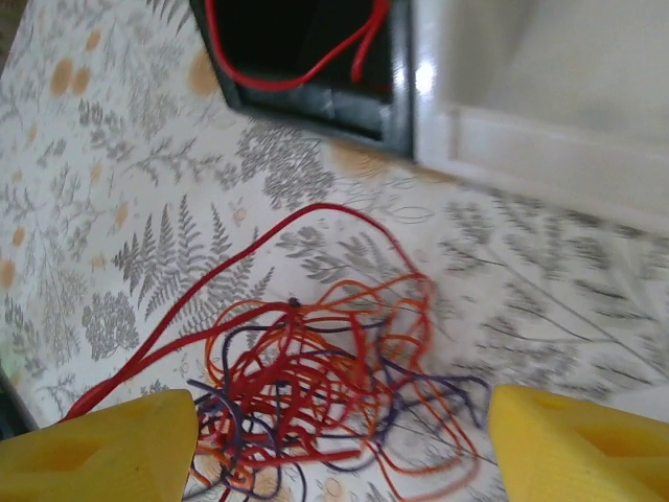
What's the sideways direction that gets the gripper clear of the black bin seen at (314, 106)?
Right.
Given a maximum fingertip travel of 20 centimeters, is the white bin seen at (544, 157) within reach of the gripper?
Yes.
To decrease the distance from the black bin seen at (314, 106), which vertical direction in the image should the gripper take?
Up.
